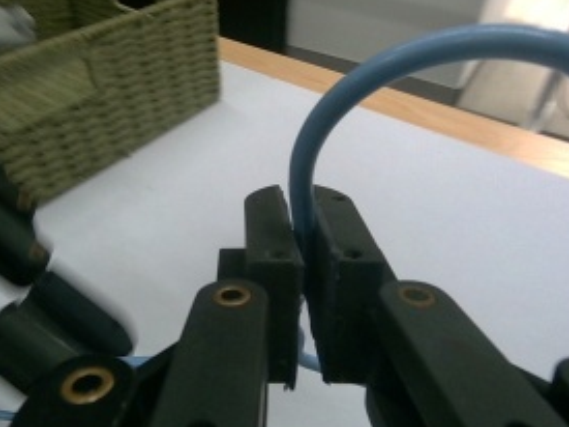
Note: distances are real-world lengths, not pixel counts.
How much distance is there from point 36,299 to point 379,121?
39.1 centimetres

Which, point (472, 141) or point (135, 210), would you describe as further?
point (472, 141)

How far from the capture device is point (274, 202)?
100 millimetres

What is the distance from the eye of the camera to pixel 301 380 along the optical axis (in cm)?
26.3

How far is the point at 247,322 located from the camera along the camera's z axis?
64 mm

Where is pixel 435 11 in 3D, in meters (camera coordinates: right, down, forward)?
(0.545, -0.733, 1.654)

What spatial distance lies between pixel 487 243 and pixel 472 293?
0.176 ft

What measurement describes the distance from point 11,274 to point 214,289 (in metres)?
0.108

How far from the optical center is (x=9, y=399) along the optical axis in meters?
0.243

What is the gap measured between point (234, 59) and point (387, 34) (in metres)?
1.370

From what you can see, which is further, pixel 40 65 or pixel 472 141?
pixel 472 141

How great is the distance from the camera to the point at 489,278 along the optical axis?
1.067 ft

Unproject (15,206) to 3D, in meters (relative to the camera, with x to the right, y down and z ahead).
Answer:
(-0.097, -0.003, 0.155)

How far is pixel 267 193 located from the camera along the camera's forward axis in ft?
0.348

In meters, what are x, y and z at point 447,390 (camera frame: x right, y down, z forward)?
(0.019, 0.020, 0.053)

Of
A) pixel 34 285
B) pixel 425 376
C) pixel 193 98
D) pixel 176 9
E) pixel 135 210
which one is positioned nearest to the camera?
pixel 425 376

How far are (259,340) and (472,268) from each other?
30.5 cm

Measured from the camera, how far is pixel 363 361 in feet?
0.267

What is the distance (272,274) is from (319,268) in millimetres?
12

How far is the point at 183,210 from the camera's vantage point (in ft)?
1.183

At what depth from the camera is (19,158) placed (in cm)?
32.4

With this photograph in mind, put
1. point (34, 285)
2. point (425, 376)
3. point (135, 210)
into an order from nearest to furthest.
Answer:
point (425, 376) < point (34, 285) < point (135, 210)

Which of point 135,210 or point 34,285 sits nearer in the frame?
point 34,285
